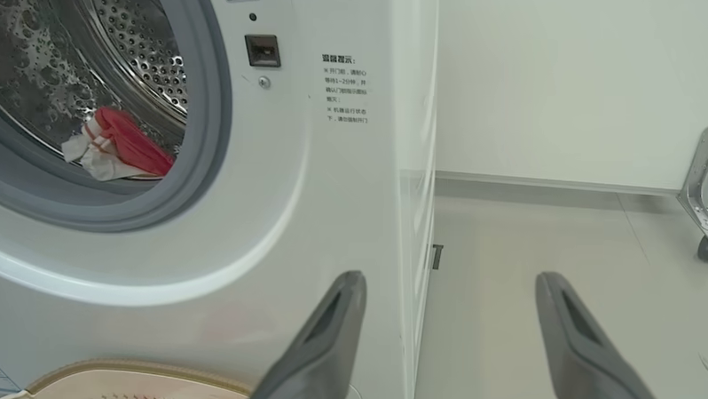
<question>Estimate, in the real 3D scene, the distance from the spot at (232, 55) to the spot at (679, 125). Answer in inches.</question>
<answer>About 33.7 in apart.</answer>
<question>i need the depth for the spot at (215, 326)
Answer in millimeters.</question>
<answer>I'd say 444 mm.</answer>
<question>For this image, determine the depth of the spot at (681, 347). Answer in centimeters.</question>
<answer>I'd say 58.6 cm.</answer>
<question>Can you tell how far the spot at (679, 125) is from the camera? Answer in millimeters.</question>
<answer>Looks like 784 mm.</answer>
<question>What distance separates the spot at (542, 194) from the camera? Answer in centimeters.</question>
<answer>100.3 cm, roughly.</answer>
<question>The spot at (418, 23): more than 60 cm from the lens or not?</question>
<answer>no</answer>
